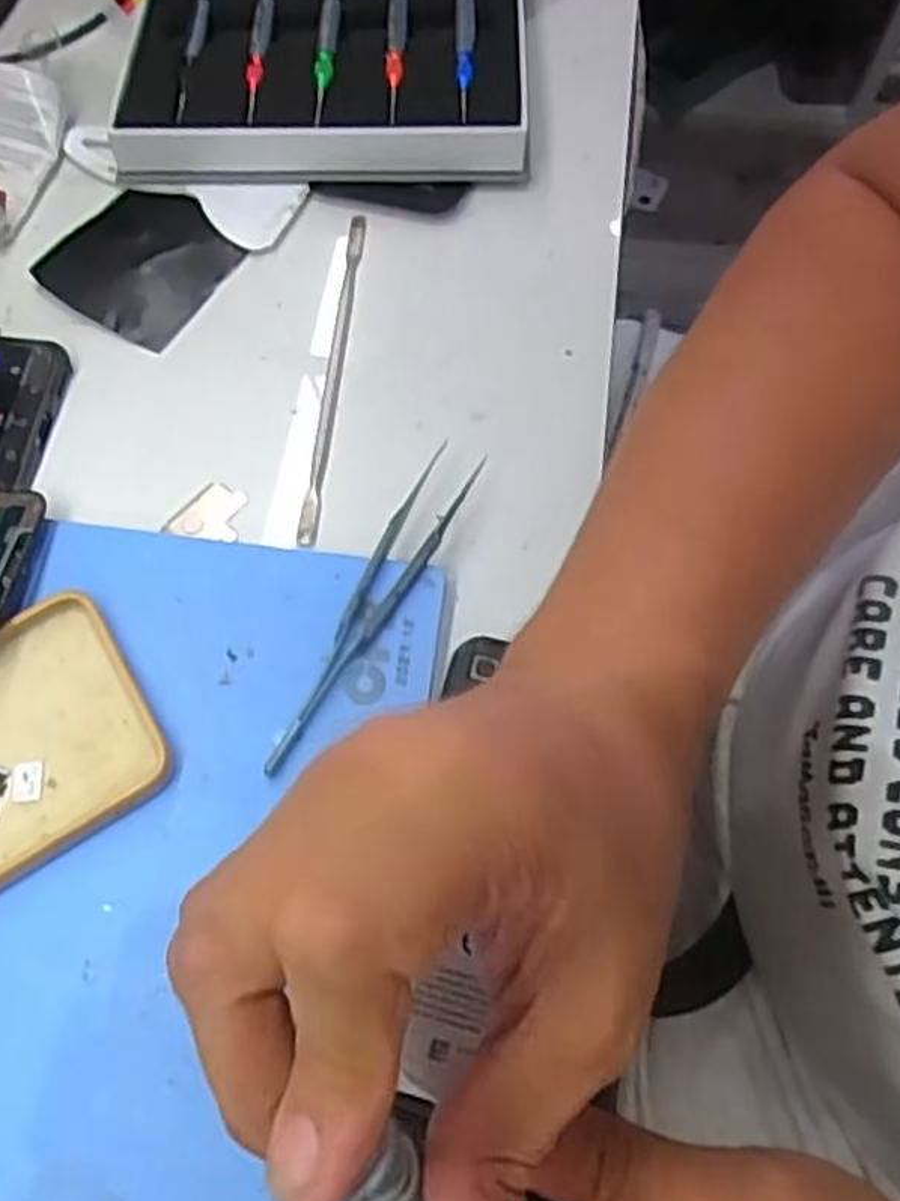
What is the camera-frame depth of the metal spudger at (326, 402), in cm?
41.1
